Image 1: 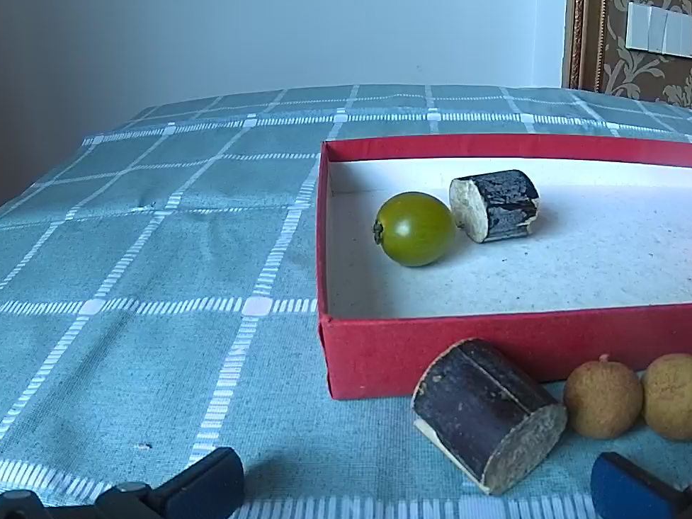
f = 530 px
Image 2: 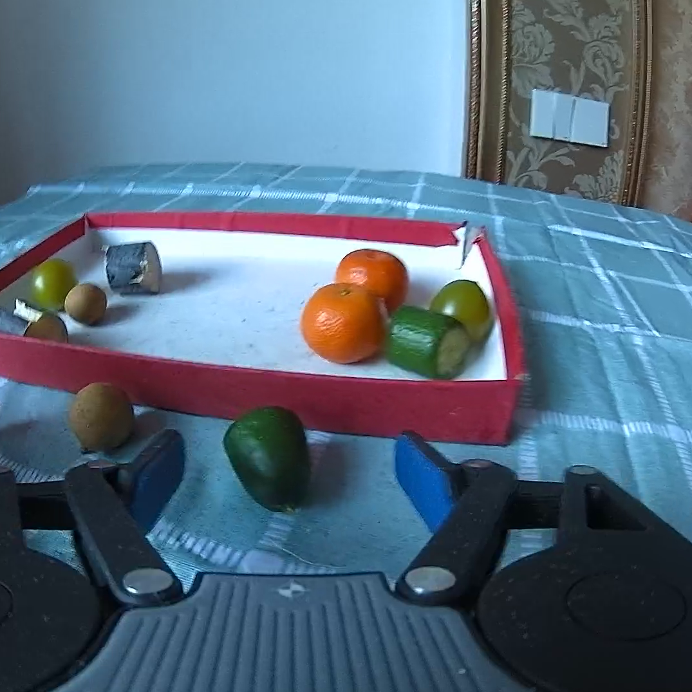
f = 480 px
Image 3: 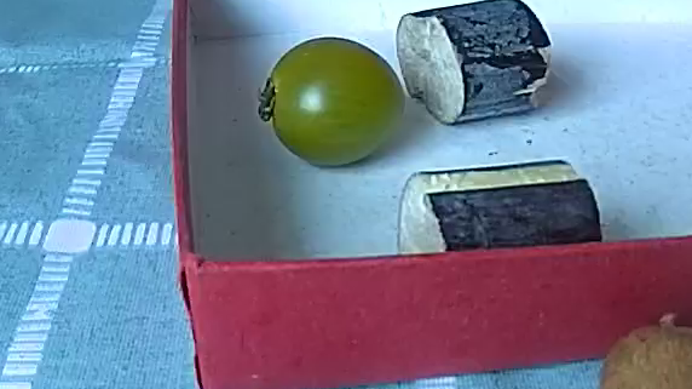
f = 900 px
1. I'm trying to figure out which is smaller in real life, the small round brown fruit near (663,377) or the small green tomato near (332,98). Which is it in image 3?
the small round brown fruit
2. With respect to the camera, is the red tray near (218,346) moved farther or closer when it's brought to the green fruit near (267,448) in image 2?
closer
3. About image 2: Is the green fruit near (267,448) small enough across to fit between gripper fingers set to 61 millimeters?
yes
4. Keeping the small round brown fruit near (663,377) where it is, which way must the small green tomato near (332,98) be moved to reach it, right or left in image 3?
right
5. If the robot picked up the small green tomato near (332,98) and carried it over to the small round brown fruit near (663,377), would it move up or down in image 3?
down
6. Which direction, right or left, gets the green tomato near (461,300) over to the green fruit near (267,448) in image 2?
left
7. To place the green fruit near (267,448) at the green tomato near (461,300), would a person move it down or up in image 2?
up
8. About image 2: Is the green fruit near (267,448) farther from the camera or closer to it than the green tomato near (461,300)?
closer
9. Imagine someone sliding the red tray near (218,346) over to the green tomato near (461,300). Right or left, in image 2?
right
